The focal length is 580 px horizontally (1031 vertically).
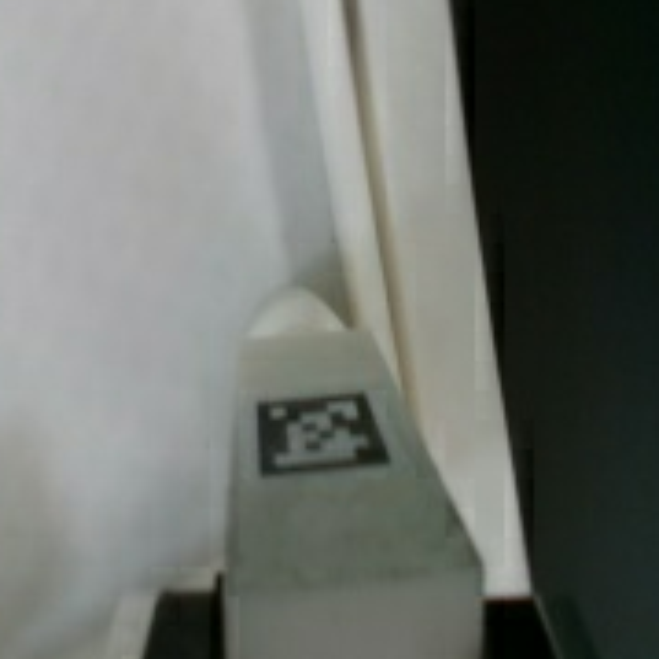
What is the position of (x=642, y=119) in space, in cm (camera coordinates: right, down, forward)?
(9.3, -3.5, 17.8)

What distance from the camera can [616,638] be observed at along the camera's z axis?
0.184 metres

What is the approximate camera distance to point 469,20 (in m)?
0.171

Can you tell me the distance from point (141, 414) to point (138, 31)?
6.1cm

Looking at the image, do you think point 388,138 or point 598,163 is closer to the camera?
point 388,138

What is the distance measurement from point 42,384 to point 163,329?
0.035m

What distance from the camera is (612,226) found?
0.179 m

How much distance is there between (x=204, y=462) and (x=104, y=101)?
0.209 ft

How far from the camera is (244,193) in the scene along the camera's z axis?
0.542ft

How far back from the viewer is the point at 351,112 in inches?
5.54

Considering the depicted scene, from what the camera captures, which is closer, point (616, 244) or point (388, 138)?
point (388, 138)

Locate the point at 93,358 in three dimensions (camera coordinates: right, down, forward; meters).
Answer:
(-0.067, 0.005, 0.163)

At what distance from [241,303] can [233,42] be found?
0.136 ft

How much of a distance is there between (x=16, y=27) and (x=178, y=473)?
0.270 ft

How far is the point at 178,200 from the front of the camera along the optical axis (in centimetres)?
16.3

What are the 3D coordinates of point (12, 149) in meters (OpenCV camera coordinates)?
(-0.088, -0.028, 0.158)

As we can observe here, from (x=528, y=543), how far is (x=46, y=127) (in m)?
0.156

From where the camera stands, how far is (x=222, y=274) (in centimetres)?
16.6

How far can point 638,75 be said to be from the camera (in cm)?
17.8

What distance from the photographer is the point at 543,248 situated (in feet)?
0.579
